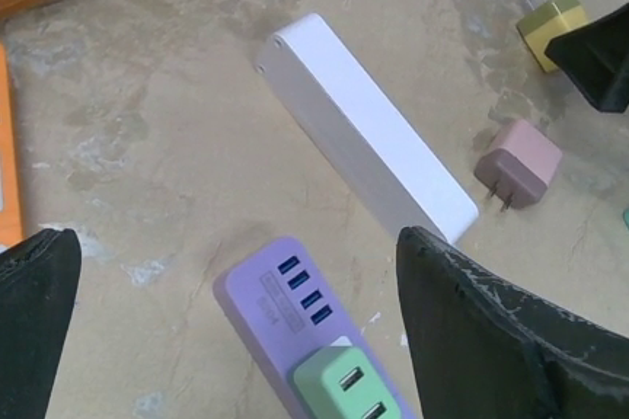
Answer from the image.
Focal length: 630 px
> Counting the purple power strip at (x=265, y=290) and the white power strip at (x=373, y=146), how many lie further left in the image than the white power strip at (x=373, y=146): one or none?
one
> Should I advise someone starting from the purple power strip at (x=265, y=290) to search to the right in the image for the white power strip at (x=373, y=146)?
yes
